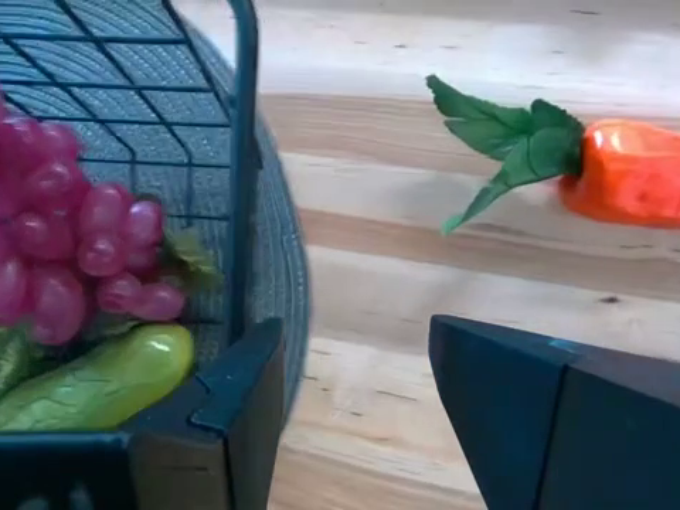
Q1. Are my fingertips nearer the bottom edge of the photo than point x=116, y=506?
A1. No.

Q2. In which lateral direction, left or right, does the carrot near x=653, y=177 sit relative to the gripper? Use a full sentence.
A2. With respect to the fingers, the carrot near x=653, y=177 is located on the right.

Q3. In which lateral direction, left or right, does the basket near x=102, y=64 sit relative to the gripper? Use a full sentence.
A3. With respect to the fingers, the basket near x=102, y=64 is located on the left.

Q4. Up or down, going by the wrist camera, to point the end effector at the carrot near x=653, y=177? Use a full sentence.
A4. In this camera frame, the fingers aim at the carrot near x=653, y=177 once they move up.

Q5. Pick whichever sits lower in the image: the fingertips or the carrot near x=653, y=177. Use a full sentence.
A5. In the image, the fingertips appear lower than the carrot near x=653, y=177.

